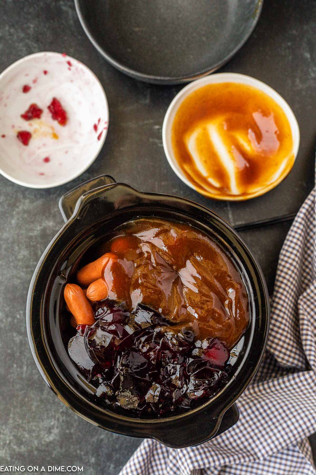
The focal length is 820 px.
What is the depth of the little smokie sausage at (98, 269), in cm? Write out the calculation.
Edges: (77, 280), (116, 257)
Actual size ≈ 3.9 cm
Size in the image = sqrt((116 - 77)^2 + (280 - 257)^2) = 45 px
Depth = focal length * actual size / size in the image = 820 * 3.9 / 45 = 71.1 cm
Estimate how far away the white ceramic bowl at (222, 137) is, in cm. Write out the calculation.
Edges: (162, 137), (300, 137)
Actual size ≈ 13.8 cm
Size in the image = 300 - 162 = 138 px
Depth = focal length * actual size / size in the image = 820 * 13.8 / 138 = 82.0 cm
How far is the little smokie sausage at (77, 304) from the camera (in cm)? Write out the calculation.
Edges: (67, 284), (89, 325)
Actual size ≈ 4.0 cm
Size in the image = sqrt((89 - 67)^2 + (325 - 284)^2) = 47 px
Depth = focal length * actual size / size in the image = 820 * 4.0 / 47 = 69.8 cm
